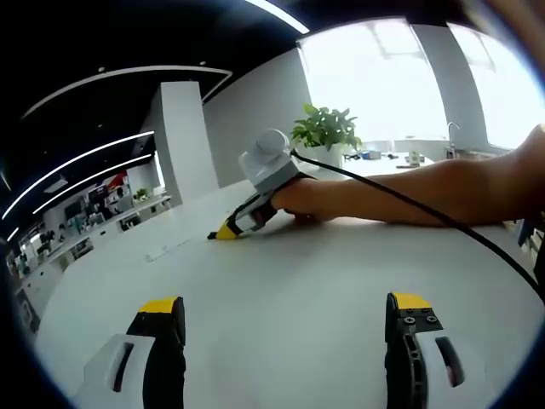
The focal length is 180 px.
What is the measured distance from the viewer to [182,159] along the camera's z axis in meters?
2.03

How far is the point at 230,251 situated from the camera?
269 millimetres

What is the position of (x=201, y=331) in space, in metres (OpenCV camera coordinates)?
(-0.072, 0.105, 0.128)

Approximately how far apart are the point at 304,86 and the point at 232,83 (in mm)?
1342

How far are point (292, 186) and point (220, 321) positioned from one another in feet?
0.64

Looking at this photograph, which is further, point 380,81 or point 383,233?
point 380,81

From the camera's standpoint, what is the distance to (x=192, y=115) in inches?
79.26

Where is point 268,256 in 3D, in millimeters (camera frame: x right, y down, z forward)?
(-17, 55, 235)

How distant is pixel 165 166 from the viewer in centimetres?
205.0

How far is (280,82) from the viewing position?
208.7cm

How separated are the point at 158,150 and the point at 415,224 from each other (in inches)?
111.47

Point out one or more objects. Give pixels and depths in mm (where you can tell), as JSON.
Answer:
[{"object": "potted plant", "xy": [326, 130], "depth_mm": 788}, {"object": "forearm", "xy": [443, 189]}, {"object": "black cable", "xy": [404, 198]}]

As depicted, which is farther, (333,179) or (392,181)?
(333,179)

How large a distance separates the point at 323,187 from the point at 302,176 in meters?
0.04

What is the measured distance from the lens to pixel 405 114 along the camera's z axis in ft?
4.91

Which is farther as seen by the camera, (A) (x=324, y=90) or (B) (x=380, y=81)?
(A) (x=324, y=90)

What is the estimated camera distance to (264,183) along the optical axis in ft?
0.81

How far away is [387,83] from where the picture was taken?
1.45 meters
